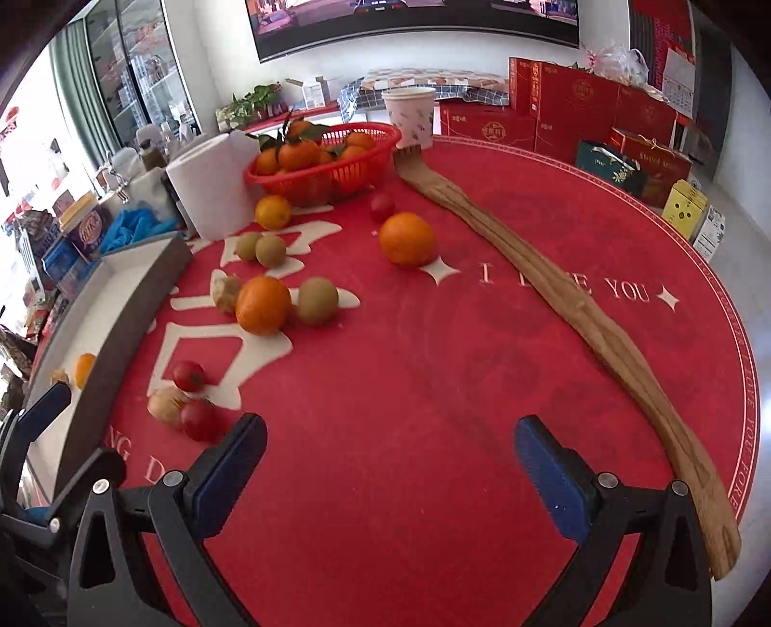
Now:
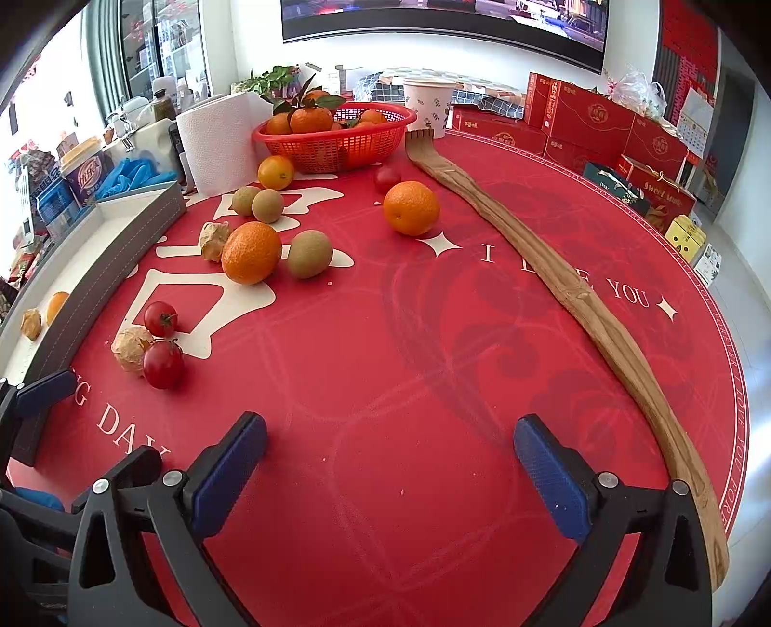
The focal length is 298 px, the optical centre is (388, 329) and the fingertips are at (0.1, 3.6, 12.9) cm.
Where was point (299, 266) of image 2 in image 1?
[309, 315]
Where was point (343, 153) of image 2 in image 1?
[335, 183]
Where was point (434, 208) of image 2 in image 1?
[429, 238]
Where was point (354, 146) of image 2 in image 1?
[345, 176]
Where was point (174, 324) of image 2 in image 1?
[203, 380]
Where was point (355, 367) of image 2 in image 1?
[371, 405]
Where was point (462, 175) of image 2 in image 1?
[454, 190]
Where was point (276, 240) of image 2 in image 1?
[284, 292]
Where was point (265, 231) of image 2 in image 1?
[272, 286]
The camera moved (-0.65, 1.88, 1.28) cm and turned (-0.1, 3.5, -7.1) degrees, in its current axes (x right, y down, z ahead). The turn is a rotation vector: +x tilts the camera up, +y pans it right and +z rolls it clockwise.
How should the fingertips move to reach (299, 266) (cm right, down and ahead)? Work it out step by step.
In image 1: (309, 315)
Lens distortion: too large to triangulate
Estimated depth: about 15.2 cm
Right of the camera: about -4.8 cm
Down from the camera: about -3.4 cm
From the fingertips = (right, down, depth) - fingertips = (-4.8, -3.4, 15.2) - (0.1, 3.6, 12.9) = (-4.9, -7.0, 2.3) cm
Would the fingertips close on that exact spot? no
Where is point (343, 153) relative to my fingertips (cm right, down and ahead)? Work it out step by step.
In image 1: (335, 183)
Lens distortion: too large to triangulate
Estimated depth: about 22.7 cm
Right of the camera: about -4.0 cm
Down from the camera: about -15.6 cm
From the fingertips = (right, down, depth) - fingertips = (-4.0, -15.6, 22.7) - (0.1, 3.6, 12.9) = (-4.1, -19.2, 9.8) cm
Would the fingertips close on that exact spot? no
